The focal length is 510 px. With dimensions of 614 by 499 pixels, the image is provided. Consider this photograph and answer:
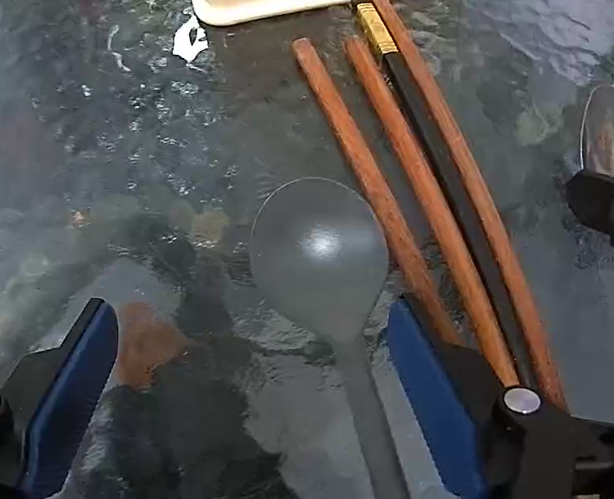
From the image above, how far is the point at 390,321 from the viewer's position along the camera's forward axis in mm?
119

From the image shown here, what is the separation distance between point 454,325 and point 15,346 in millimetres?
125

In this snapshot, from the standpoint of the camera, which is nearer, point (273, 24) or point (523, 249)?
point (523, 249)

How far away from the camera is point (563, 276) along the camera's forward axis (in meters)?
0.140

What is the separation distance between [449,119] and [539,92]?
50mm

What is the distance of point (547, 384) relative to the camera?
11.9 cm

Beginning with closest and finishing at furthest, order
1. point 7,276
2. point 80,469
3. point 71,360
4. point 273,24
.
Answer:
point 71,360, point 80,469, point 7,276, point 273,24

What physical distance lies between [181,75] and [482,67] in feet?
0.392

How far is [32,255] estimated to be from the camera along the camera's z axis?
0.474 feet

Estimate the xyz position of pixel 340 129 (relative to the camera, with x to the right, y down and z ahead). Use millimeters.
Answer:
(11, -38, 158)

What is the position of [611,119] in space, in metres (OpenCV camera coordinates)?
(0.104, -0.039, 0.142)

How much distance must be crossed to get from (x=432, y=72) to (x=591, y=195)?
0.260 ft

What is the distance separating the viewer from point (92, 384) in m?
0.096

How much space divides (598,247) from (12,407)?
16.3cm

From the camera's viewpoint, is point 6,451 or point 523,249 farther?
point 523,249

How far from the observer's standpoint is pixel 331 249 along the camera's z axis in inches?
5.26

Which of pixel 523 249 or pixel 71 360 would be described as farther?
pixel 523 249

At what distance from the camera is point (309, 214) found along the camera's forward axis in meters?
0.139

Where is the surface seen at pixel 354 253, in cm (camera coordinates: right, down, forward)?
(1.3, 0.1, 13.4)

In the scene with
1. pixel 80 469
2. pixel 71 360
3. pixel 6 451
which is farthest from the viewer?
pixel 80 469

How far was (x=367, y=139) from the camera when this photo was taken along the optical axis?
0.164 meters

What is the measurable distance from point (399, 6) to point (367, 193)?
10.4 centimetres

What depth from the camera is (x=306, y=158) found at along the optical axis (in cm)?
16.1
